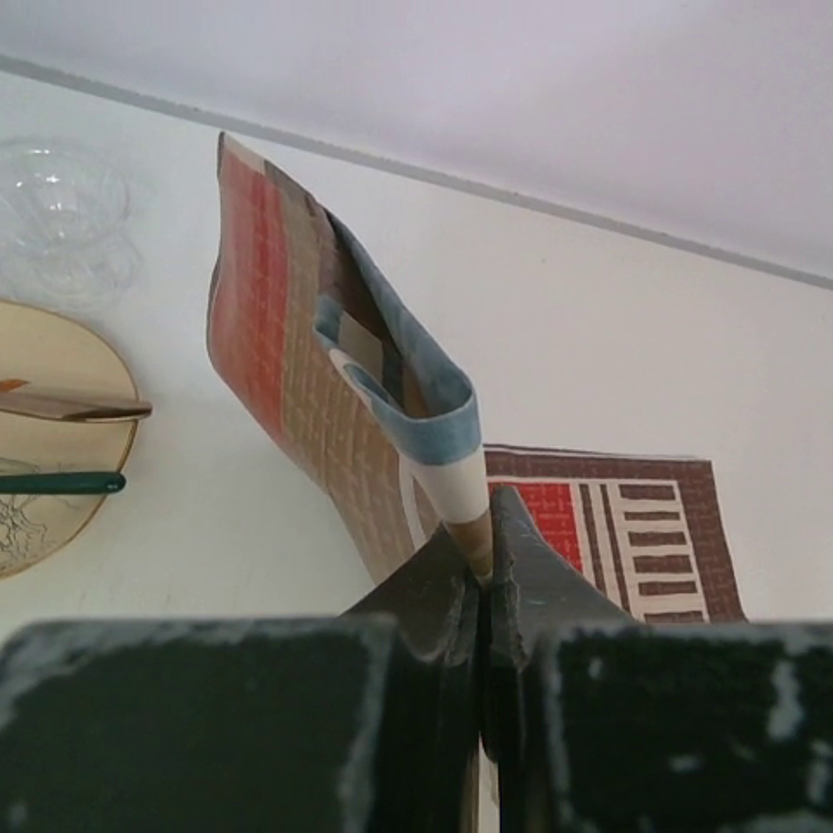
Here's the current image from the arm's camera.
(1) Sharing only one half of the picture, right or left, which half would mostly show the striped patchwork placemat at 634,521?
Solution: right
(2) Pushing it away from the image centre, which direction does the striped patchwork placemat at 634,521 go: right or left?
Solution: right
